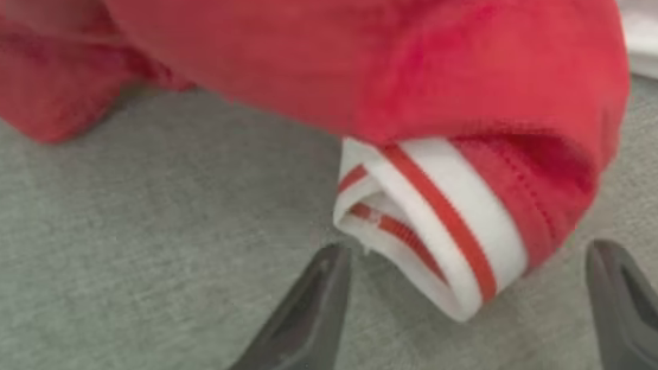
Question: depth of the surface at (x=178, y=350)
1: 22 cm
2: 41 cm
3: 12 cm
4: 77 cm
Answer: 3

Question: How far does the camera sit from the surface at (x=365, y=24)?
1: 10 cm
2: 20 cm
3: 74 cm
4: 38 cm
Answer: 1

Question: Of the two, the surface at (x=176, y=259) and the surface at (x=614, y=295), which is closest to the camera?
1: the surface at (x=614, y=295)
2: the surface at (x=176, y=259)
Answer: 1

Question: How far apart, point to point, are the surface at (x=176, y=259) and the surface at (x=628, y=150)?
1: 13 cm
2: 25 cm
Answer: 1

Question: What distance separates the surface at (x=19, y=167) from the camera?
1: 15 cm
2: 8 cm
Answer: 1

